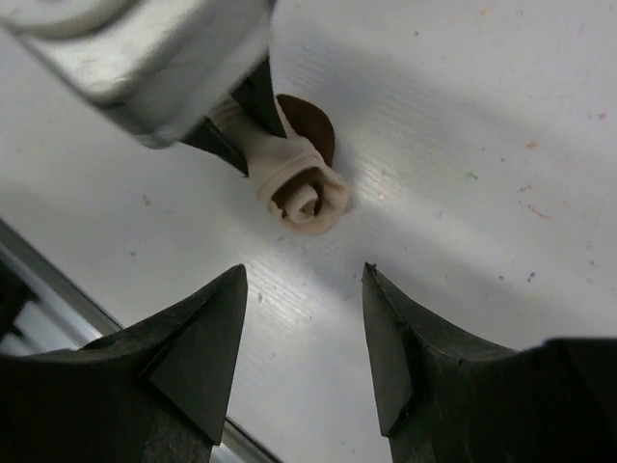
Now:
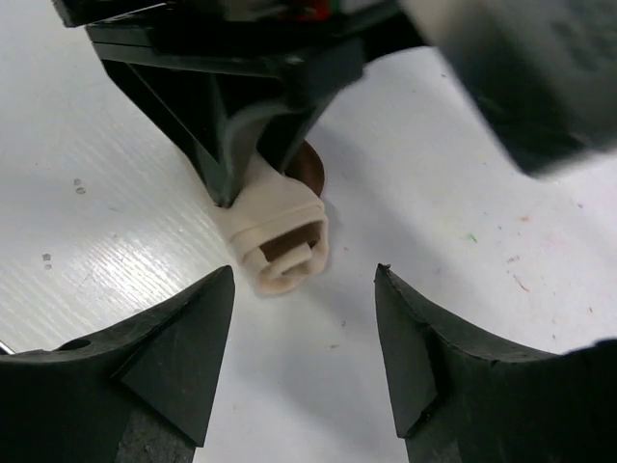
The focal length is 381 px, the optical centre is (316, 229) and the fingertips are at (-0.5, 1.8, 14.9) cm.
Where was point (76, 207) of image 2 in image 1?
[147, 216]
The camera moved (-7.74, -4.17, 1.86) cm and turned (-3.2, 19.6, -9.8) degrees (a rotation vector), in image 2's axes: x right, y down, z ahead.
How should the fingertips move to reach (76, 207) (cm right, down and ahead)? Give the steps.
In image 1: (147, 216)
Lens distortion: small
Without the rotation = (147, 216) rotated by (3.2, -19.6, 9.8) degrees = (-38, 139)
Parallax in x = -38 − 76 = -114 px
Pixels from centre = -38 − 316 = -354 px
Depth = (focal length × move right − pixels from centre × move ahead) ÷ parallax = (381 × (-7.74) − (-354) × 1.86) ÷ (-114) = (-2948.94 − (-658.44)) ÷ (-114) = -2290.5 ÷ (-114) = 20.1 cm
Right of the camera = (x − centre x) × depth ÷ focal length = (76 − 316) × 20.1 ÷ 381 = -12.7 cm
Down from the camera = (y − centre y) × depth ÷ focal length = (207 − 229) × 20.1 ÷ 381 = -1.2 cm
From the fingertips = (right, down, depth) − fingertips = (-12.7, -1.2, 20.1) − (-0.5, 1.8, 14.9) = (-12.2, -3.0, 5.2) cm
Is that point where the fingertips would close? no
